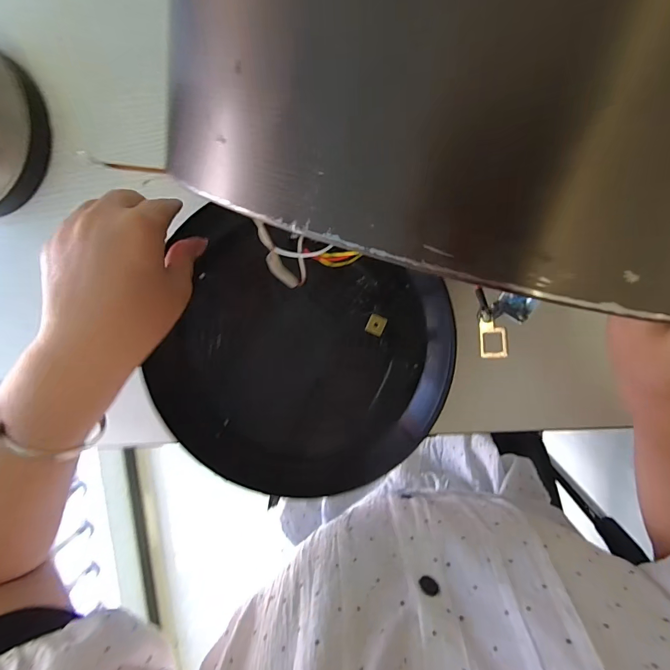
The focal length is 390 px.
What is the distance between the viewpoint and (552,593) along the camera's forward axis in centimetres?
19.9

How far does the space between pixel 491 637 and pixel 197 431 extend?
0.25 metres

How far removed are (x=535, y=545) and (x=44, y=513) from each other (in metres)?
0.31

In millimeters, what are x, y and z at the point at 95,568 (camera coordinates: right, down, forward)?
(-700, 681, 1126)

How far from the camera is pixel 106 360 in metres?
0.21

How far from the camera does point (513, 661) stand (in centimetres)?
18.3

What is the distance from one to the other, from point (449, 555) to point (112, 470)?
3.848 ft

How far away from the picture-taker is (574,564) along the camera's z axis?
21.5 centimetres

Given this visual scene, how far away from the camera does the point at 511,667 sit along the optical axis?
0.18 m

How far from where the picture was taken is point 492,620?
199mm

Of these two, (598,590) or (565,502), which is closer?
(598,590)

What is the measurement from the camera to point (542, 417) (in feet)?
1.09

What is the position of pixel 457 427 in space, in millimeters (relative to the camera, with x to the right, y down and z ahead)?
(114, 86, 358)

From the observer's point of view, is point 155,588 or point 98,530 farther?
point 155,588

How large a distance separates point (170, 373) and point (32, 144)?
9.11 inches

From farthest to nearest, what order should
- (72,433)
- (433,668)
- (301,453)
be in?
1. (301,453)
2. (72,433)
3. (433,668)

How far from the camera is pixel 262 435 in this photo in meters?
0.34

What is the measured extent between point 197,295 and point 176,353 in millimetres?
54

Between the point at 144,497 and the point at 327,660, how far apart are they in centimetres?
129.5

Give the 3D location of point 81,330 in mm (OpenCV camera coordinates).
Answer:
(-133, -3, 203)

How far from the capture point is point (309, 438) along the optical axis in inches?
13.69

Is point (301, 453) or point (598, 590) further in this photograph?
point (301, 453)

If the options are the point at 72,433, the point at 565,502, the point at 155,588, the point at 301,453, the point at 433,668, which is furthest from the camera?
the point at 155,588
